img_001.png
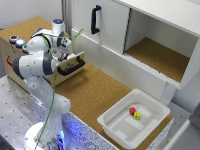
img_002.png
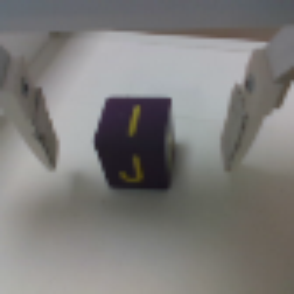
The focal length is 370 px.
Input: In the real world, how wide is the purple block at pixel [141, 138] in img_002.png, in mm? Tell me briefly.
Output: Maybe 33 millimeters.
